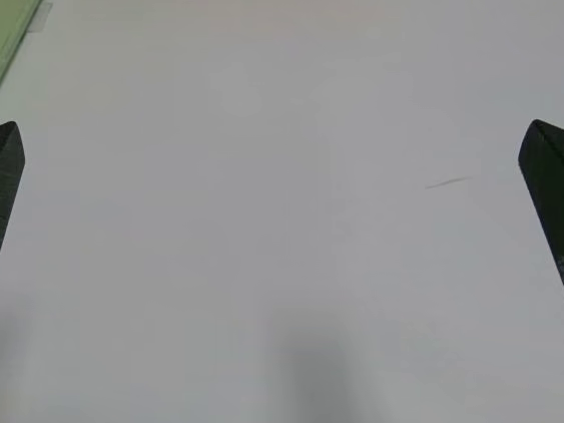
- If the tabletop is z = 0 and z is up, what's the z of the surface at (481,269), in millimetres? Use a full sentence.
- The surface at (481,269) is 0 mm above the tabletop.
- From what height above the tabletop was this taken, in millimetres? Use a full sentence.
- The camera is 182 mm above the tabletop.
